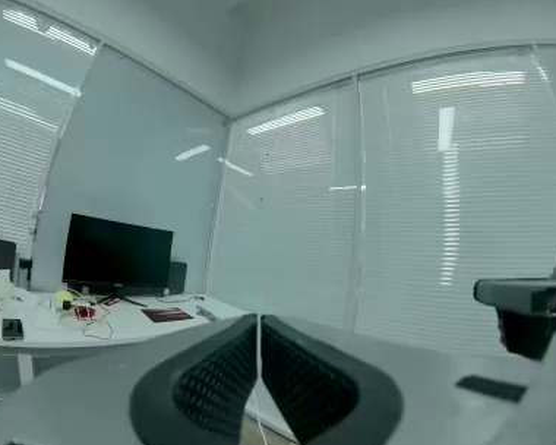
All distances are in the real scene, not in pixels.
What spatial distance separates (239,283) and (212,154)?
3.683 feet

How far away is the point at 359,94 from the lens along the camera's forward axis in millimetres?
1300

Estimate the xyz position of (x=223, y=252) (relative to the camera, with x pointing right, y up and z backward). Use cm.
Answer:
(-44.0, -24.6, -173.9)

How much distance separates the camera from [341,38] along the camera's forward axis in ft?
4.686

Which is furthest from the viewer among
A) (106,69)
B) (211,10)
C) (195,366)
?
(211,10)

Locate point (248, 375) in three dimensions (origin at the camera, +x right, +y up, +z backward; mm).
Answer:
(-13, -74, -95)

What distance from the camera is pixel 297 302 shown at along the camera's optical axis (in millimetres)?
1310

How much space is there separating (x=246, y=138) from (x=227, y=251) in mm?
981

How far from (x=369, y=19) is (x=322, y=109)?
0.904m

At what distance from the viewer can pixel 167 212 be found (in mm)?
1497

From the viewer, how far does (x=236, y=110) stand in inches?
76.84

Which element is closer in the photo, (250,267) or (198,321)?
(198,321)

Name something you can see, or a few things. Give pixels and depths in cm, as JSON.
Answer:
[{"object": "monitor", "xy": [117, 256], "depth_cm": 105.5}]

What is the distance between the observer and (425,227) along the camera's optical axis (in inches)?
39.55

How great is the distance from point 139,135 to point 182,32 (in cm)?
110.3

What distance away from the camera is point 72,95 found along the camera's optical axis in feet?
2.871

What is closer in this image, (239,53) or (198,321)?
(198,321)

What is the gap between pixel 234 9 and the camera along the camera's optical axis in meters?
1.939
